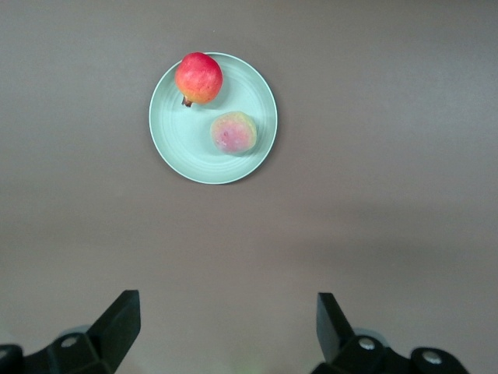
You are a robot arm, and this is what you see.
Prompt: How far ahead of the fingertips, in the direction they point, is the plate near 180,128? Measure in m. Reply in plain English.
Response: The forward offset of the plate near 180,128 from the gripper's fingertips along the gripper's pointing direction is 0.406 m.

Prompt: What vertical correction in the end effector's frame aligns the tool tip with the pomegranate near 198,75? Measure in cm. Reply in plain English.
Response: The TCP, moving up or down in the gripper's own frame to center on the pomegranate near 198,75, needs to go 19.8 cm up.

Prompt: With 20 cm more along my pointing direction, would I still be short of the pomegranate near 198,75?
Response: Yes

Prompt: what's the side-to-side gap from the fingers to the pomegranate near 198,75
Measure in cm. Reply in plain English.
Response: Centering the tool tip on the pomegranate near 198,75 calls for a sideways translation of 6.9 cm left.

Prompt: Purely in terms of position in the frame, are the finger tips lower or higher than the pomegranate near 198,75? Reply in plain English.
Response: In the frame, the finger tips appear lower than the pomegranate near 198,75.

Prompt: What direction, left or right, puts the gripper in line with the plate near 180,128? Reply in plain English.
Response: With the gripper as reference, the plate near 180,128 sits to the left.

